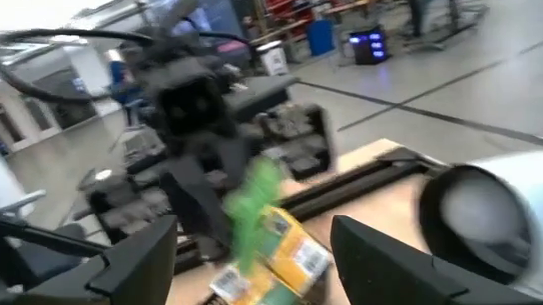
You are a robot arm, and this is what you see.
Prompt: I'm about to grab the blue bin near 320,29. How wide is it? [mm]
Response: Something like 426 mm.

